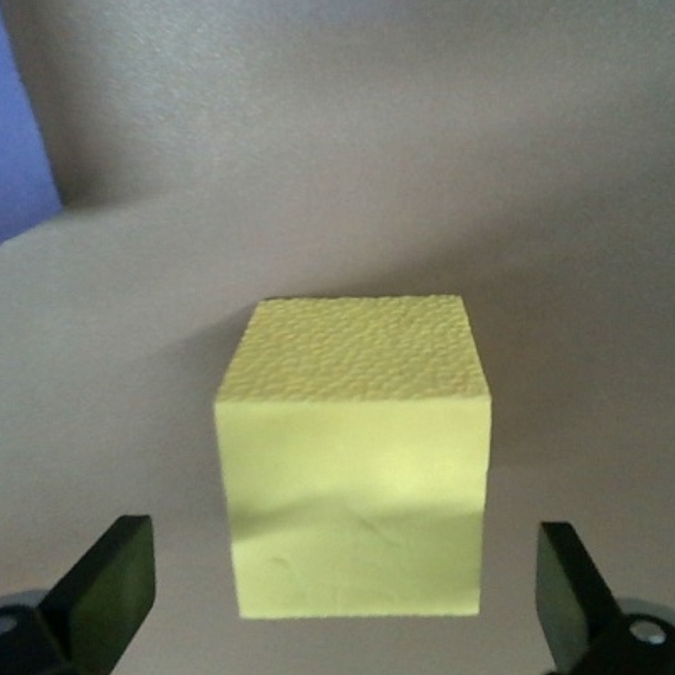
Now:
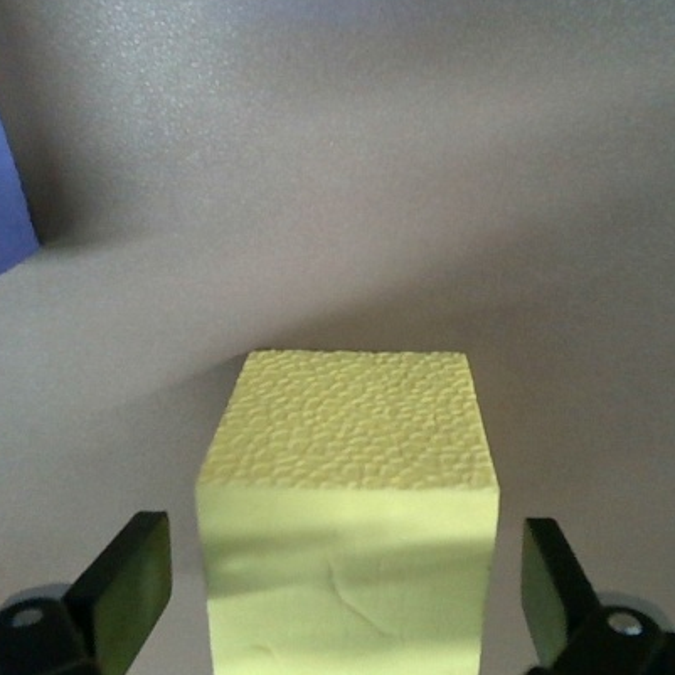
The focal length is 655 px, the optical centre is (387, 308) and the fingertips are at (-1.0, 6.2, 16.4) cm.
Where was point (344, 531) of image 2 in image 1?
[351, 441]
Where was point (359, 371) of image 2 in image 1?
[361, 312]
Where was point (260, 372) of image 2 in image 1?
[270, 316]
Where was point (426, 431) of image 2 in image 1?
[424, 356]
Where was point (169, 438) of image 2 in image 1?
[187, 387]
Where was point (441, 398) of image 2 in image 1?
[438, 330]
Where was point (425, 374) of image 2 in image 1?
[423, 313]
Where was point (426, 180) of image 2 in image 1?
[431, 153]
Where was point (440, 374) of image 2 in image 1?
[437, 312]
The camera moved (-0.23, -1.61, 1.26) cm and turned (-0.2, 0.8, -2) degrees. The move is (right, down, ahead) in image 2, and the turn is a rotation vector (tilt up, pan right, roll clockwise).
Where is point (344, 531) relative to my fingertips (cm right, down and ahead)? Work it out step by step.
In image 1: (351, 441)
Lens distortion: small
Corrected for the turn = (351, 441) rotated by (0.2, -0.8, 2) degrees = (337, 437)
Parallax in y = 437 - 531 = -94 px
Pixels from centre = 437 - 308 = 129 px
Depth = (focal length × move down - pixels from centre × move ahead) / parallax = (655 × (-1.61) - 129 × 1.26) / (-94) = (-1054.55 - 162.54) / (-94) = -1217.09 / (-94) = 12.9 cm
Right of the camera = (x - centre x) × depth / focal length = (344 - 387) × 12.9 / 655 = -0.8 cm
Down from the camera = (y - centre y) × depth / focal length = (531 - 308) × 12.9 / 655 = 4.4 cm
Offset = (right, down, depth) - fingertips = (-0.8, 4.4, 12.9) - (-1.0, 6.2, 16.4) = (0.2, -1.8, -3.5) cm
Would the fingertips close on that exact spot? no
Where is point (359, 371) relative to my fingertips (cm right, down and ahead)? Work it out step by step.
In image 1: (361, 312)
Lens distortion: small
Corrected for the turn = (361, 312) rotated by (0.2, -0.8, 2) degrees = (352, 309)
Parallax in y = 309 - 371 = -62 px
Pixels from centre = 309 - 308 = 1 px
Depth = (focal length × move down - pixels from centre × move ahead) / parallax = (655 × (-1.61) - 1 × 1.26) / (-62) = (-1054.55 - 1.26) / (-62) = -1055.81 / (-62) = 17.0 cm
Right of the camera = (x - centre x) × depth / focal length = (359 - 387) × 17.0 / 655 = -0.7 cm
Down from the camera = (y - centre y) × depth / focal length = (371 - 308) × 17.0 / 655 = 1.6 cm
Offset = (right, down, depth) - fingertips = (-0.7, 1.6, 17.0) - (-1.0, 6.2, 16.4) = (0.3, -4.6, 0.6) cm
Would the fingertips close on that exact spot? no
